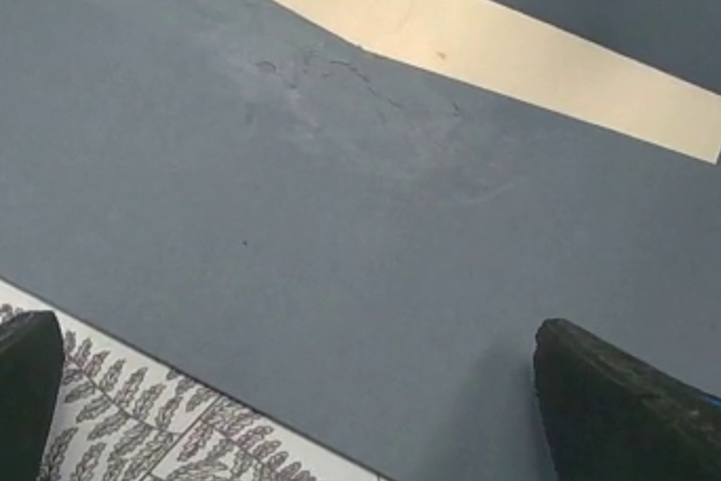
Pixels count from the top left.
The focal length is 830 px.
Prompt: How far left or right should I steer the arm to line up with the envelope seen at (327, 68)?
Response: 0.6 centimeters right, roughly.

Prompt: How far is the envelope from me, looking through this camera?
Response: 18.6 centimeters or so.

